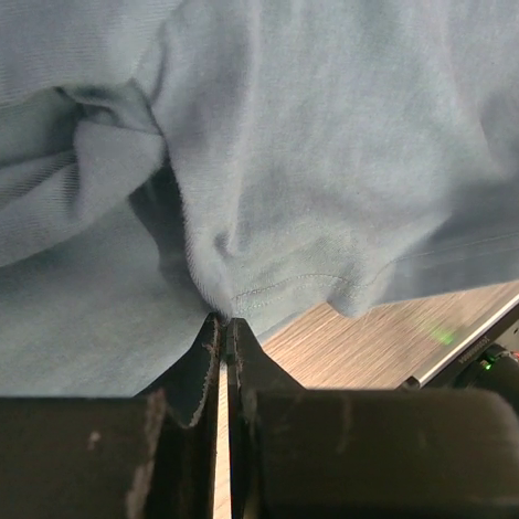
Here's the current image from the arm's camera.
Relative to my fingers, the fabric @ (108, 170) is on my left.
